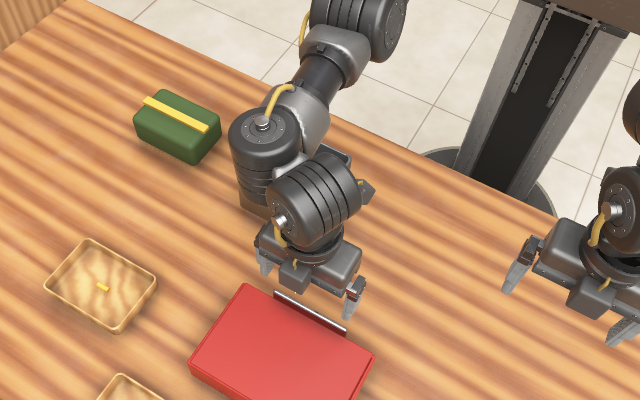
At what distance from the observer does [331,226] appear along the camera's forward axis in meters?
0.578

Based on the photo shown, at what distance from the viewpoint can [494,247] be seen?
39.24 inches

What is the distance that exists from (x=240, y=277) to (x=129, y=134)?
355 mm

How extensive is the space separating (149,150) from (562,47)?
0.831 meters

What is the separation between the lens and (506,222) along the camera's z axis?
1025mm

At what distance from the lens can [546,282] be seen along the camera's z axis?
0.966 meters

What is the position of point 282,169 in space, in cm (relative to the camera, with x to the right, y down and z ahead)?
(-3.7, -3.0, 59.4)

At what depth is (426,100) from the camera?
2222mm

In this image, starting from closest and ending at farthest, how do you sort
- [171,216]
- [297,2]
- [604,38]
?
[171,216] → [604,38] → [297,2]

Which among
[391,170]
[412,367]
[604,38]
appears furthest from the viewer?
[604,38]

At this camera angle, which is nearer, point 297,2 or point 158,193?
point 158,193

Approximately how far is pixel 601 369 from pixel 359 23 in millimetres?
620

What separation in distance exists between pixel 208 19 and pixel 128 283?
170.7cm

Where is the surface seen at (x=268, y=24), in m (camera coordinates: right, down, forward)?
(-0.206, -0.700, 2.401)

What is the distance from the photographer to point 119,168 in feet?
3.429

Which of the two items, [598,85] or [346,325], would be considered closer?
[346,325]

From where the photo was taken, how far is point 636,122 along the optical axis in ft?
1.516

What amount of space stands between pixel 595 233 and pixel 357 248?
0.825 ft

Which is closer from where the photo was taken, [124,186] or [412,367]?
[412,367]

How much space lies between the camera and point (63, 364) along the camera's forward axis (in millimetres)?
857

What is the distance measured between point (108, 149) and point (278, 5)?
5.190ft

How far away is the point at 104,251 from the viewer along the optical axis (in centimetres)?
94.3

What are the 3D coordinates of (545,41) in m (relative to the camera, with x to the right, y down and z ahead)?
(0.456, -0.321, 1.217)
